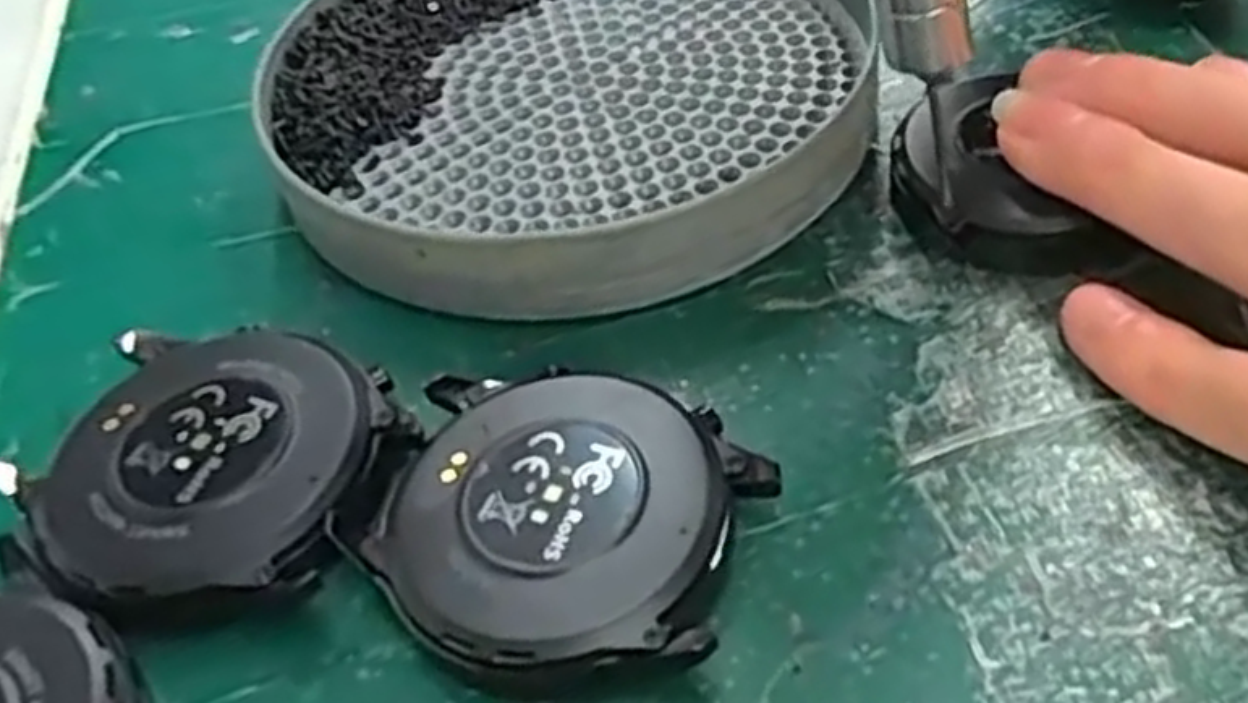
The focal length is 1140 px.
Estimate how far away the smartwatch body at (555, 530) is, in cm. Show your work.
Endpoints: (347, 495), (778, 495)
Physical span: about 5.7 cm
Span in the image = 778 - 347 = 431 px
Depth = focal length * physical span / span in the image = 1140 * 5.7 / 431 = 15.1 cm
